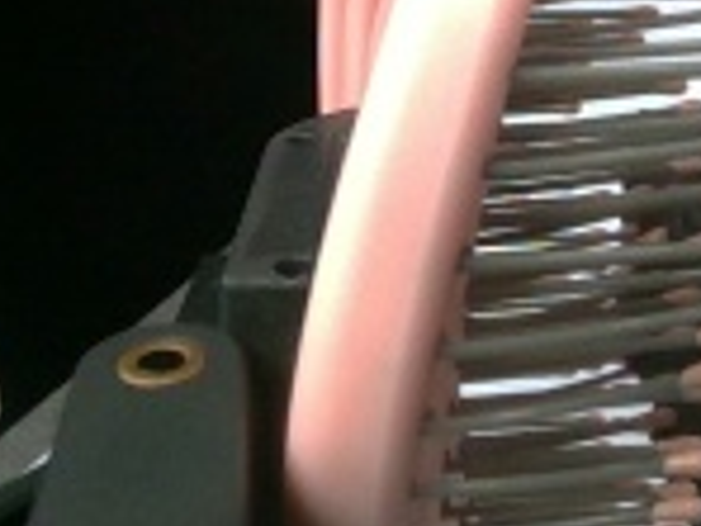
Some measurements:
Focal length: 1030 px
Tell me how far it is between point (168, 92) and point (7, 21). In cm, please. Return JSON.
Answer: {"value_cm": 22.9}
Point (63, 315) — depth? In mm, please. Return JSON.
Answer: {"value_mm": 1324}
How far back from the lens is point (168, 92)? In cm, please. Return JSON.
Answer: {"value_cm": 129.5}
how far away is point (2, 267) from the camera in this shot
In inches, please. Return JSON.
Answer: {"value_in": 48.7}
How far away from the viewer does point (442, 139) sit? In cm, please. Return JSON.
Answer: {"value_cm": 6.2}
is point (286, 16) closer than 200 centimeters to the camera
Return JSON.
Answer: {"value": true}
